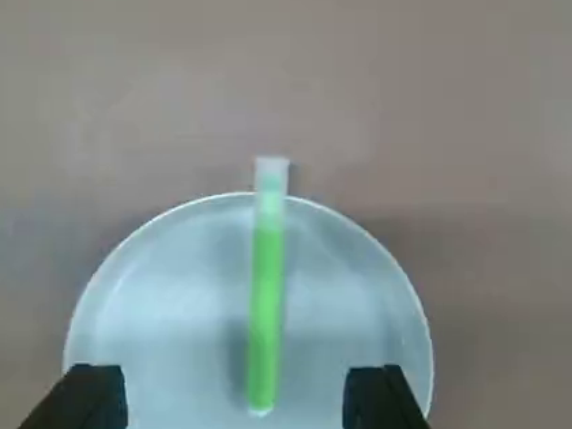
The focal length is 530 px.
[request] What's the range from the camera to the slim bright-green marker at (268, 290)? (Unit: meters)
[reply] The slim bright-green marker at (268, 290) sits about 0.268 meters away.
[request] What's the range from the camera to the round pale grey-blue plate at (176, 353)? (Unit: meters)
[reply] The round pale grey-blue plate at (176, 353) sits about 0.276 meters away.
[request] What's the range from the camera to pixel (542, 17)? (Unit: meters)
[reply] Pixel (542, 17) sits about 0.287 meters away.
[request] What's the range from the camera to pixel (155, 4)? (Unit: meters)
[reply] Pixel (155, 4) sits about 0.272 meters away.
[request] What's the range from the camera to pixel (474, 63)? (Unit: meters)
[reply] Pixel (474, 63) sits about 0.285 meters away.
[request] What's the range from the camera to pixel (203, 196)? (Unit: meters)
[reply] Pixel (203, 196) sits about 0.278 meters away.
